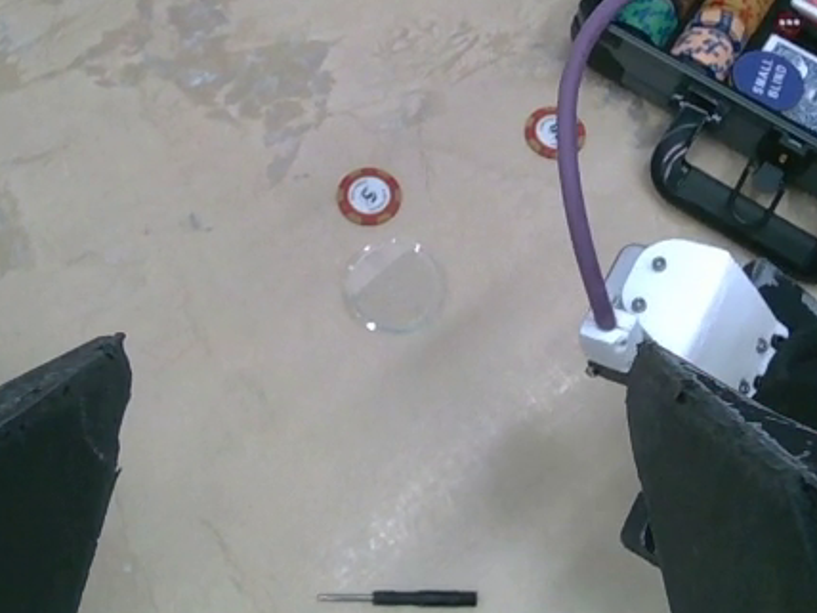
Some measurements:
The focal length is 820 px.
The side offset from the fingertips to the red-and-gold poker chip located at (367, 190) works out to 1.0 inches left.
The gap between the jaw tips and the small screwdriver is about 12.2 inches.
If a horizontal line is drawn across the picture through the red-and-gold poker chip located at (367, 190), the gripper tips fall below it.
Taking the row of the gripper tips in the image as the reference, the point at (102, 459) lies below it.
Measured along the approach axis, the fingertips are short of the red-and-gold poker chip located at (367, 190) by 11.0 inches.
